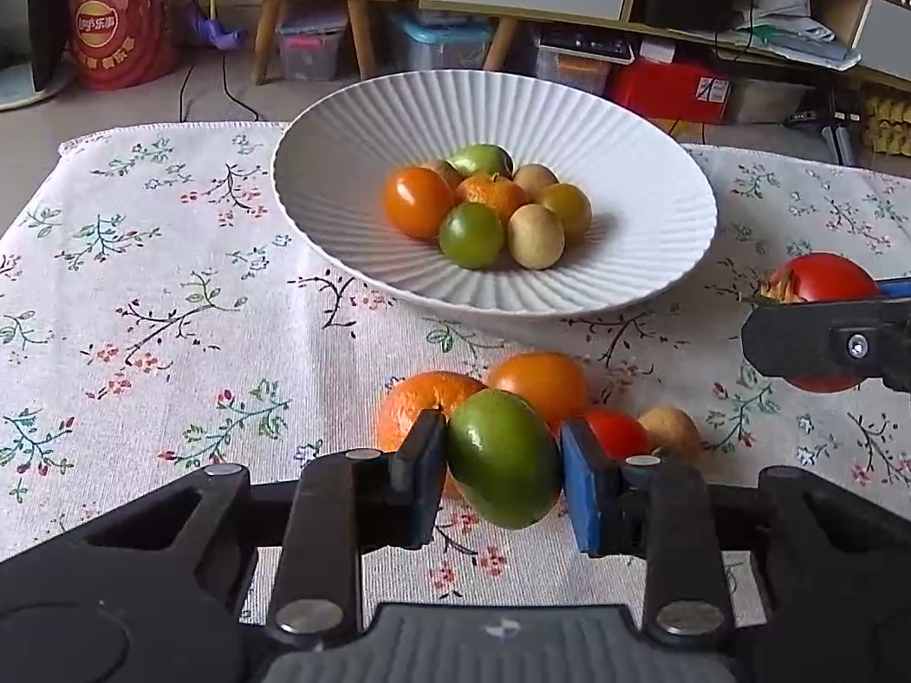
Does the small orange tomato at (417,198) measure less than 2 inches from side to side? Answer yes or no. yes
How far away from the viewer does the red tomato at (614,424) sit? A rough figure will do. roughly 8 inches
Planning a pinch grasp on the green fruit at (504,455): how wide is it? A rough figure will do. roughly 1 inch
